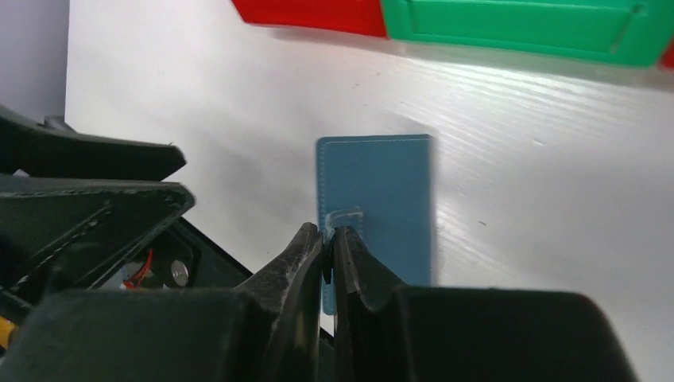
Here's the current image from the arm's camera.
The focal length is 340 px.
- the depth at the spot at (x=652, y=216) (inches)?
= 6.6
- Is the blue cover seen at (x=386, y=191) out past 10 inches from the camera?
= nope
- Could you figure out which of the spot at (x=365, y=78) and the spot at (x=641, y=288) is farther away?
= spot at (x=365, y=78)
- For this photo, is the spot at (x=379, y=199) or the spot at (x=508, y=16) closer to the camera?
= spot at (x=508, y=16)
